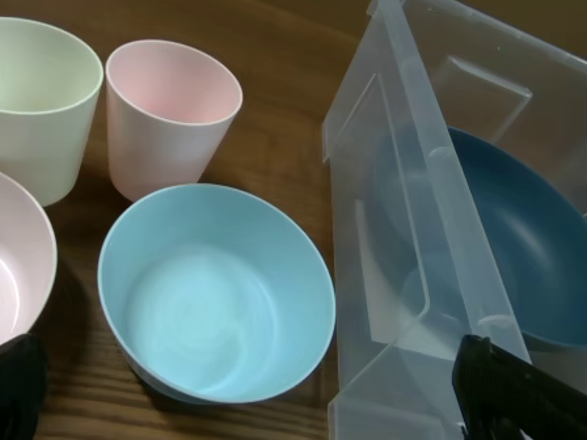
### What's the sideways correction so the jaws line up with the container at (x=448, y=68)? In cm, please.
The sideways correction needed to align the end effector with the container at (x=448, y=68) is 17.0 cm right.

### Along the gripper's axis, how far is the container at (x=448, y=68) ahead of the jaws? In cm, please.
For the fingertips to be even with the container at (x=448, y=68), the arm must advance 31.2 cm.

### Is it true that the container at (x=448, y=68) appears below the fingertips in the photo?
No.

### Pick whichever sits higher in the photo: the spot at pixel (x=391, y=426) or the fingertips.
In the photo, the fingertips appear higher than the spot at pixel (x=391, y=426).

